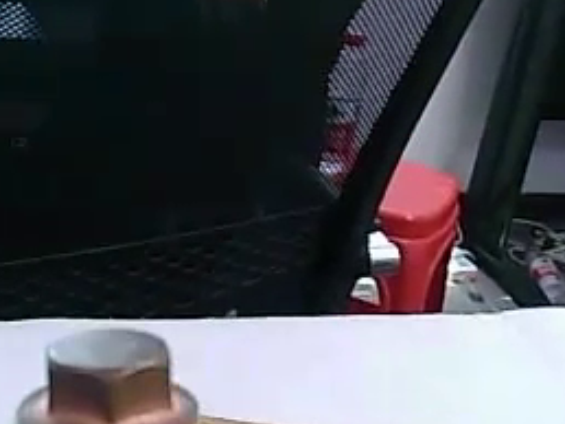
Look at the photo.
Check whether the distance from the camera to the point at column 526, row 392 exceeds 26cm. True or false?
True.
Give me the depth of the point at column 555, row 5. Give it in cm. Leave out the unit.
194.9
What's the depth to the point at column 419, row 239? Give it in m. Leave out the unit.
1.655
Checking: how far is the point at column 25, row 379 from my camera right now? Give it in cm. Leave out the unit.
42.9
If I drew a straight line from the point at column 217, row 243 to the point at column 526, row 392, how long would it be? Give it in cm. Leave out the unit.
28.3
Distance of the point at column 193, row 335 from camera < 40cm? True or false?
False.
